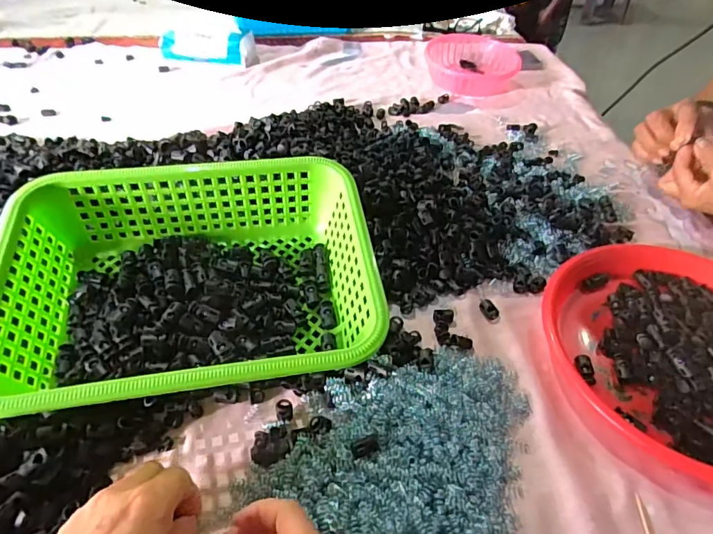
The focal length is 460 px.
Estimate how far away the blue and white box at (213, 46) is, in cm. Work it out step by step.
Endpoints: (158, 41), (256, 50)
Actual size ≈ 19.0 cm
Size in the image = √((256 − 158)² + (50 − 41)²) = 98 px
Depth = focal length × actual size ÷ size in the image = 460 × 19.0 ÷ 98 = 89.2 cm
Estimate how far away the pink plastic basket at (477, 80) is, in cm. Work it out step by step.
Endpoints: (424, 56), (521, 69)
Actual size ≈ 18.6 cm
Size in the image = √((521 − 424)² + (69 − 56)²) = 98 px
Depth = focal length × actual size ÷ size in the image = 460 × 18.6 ÷ 98 = 87.3 cm
